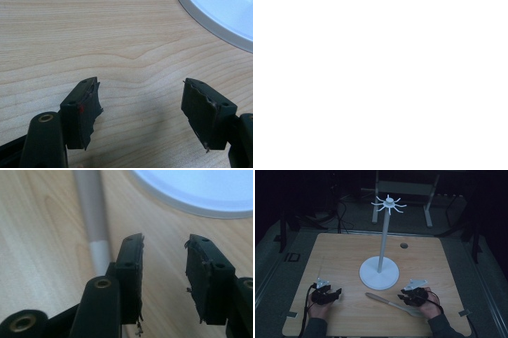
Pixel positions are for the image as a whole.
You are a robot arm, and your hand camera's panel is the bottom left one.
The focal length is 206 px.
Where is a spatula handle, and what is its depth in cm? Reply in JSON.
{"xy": [87, 190], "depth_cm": 18.6}
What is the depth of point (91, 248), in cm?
16.5
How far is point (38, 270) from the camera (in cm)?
16.2
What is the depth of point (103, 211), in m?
0.18
